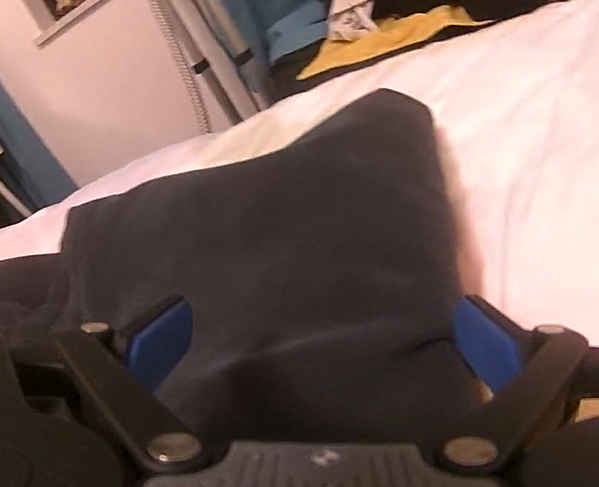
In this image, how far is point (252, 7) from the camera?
1229 millimetres

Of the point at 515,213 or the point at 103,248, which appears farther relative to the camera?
the point at 103,248

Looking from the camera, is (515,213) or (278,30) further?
(278,30)

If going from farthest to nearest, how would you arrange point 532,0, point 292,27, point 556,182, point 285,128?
point 292,27 > point 532,0 > point 285,128 > point 556,182

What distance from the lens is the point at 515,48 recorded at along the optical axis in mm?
355

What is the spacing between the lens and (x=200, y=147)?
489 mm

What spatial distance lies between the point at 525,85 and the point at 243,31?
0.934 metres

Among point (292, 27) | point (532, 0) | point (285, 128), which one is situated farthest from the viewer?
point (292, 27)

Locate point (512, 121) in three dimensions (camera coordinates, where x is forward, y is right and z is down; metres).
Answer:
(0.302, 0.140, -0.078)

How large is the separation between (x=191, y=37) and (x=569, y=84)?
3.752 ft

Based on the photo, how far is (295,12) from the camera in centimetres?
124.7

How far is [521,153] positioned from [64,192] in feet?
6.157

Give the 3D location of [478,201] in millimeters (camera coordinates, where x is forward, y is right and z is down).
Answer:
(268, 100, -22)

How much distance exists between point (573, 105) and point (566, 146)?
0.043 m

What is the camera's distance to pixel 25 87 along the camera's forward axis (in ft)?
5.243

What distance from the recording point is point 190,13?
1.197m

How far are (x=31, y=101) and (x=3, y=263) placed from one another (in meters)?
1.539

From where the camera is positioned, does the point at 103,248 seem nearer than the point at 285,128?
Yes

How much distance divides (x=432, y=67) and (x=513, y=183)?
176 mm

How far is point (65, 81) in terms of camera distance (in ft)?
5.158

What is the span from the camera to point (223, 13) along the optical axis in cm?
105.1

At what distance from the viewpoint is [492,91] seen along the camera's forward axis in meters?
0.333

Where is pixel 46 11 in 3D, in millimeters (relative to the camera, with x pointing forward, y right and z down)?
(1470, -911, -786)
